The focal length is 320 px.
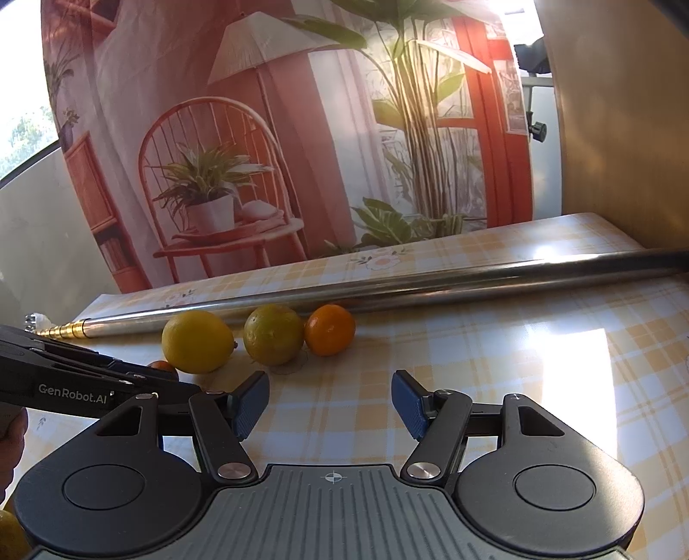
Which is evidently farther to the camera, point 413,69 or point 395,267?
point 413,69

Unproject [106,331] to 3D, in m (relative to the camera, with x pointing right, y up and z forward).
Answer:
(-0.308, -0.040, 0.366)

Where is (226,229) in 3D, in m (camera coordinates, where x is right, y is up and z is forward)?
(-0.258, 0.179, 0.758)

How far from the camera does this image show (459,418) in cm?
8.0

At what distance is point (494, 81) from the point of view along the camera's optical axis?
438 mm

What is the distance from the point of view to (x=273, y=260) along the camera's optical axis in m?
0.776

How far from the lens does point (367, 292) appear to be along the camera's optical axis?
0.266 metres

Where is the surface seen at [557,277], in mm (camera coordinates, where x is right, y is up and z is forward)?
(189, 21, 221)

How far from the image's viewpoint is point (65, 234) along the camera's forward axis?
0.988 m

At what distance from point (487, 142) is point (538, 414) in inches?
23.66

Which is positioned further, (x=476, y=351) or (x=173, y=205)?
(x=173, y=205)

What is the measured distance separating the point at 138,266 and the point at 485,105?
1023mm

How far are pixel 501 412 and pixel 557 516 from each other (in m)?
0.045

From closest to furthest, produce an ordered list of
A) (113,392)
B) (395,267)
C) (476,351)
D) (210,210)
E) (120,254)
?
(113,392), (476,351), (395,267), (210,210), (120,254)

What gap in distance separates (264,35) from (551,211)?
2.314 feet

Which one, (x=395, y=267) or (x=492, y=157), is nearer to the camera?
(x=395, y=267)

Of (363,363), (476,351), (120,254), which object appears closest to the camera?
(476,351)

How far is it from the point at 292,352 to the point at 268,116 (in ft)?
1.801

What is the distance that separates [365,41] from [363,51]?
0.072 feet

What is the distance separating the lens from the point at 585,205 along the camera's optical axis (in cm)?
36.7

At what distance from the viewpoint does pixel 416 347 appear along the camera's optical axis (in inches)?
8.99

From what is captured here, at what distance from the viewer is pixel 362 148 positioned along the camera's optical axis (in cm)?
58.6

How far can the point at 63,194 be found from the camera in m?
0.926
